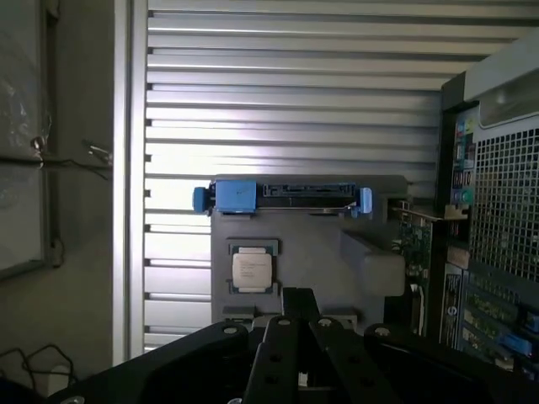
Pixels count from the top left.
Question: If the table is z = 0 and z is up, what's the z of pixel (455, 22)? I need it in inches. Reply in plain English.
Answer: Measured up from the table, pixel (455, 22) is at 0.0 in.

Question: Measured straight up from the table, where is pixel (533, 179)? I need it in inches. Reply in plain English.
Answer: Relative to the table, the height of pixel (533, 179) is 5.2 in.

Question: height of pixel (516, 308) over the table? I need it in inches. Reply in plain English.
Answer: Measured up from the table, pixel (516, 308) is at 5.0 in.

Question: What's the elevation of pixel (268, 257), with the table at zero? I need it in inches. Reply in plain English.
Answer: Pixel (268, 257) is 0.8 in above the table.

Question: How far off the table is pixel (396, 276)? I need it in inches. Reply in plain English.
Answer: Relative to the table, the height of pixel (396, 276) is 5.7 in.

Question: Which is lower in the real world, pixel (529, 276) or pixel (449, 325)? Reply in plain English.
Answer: The one that's lower is pixel (449, 325).

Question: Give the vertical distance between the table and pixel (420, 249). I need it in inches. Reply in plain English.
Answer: Pixel (420, 249) is 2.8 in above the table.

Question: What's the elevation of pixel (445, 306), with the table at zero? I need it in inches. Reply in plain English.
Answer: Relative to the table, the height of pixel (445, 306) is 0.8 in.

